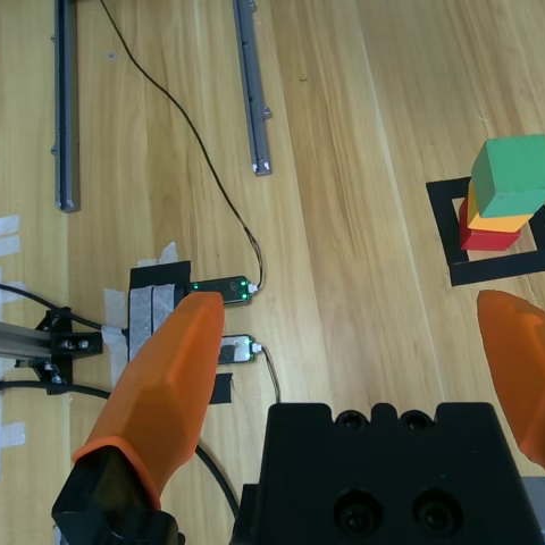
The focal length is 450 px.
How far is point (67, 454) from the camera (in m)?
0.367
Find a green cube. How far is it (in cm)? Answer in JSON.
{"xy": [513, 175], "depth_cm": 28.8}
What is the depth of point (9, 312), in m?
0.401
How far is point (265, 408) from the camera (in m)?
0.371
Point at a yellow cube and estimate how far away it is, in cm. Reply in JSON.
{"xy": [509, 224], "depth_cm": 34.2}
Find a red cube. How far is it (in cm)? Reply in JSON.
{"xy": [481, 241], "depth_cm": 37.8}
